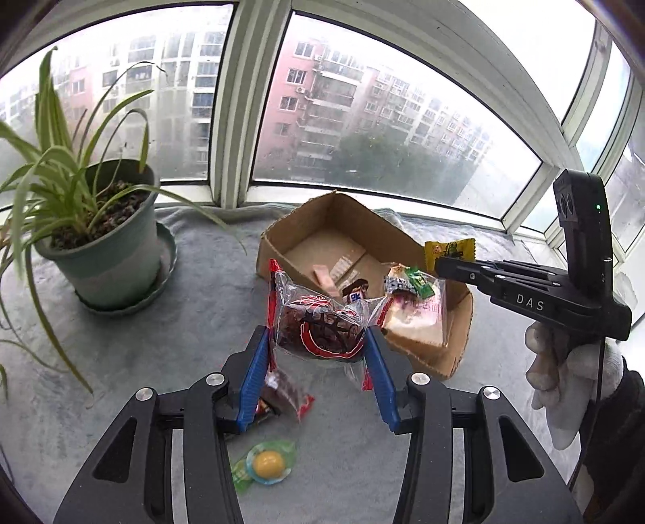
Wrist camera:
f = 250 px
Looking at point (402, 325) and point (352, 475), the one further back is point (402, 325).
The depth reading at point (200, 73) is 9in.
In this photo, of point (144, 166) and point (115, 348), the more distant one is point (115, 348).
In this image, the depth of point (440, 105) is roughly 13in.
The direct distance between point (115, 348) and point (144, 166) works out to 7in.
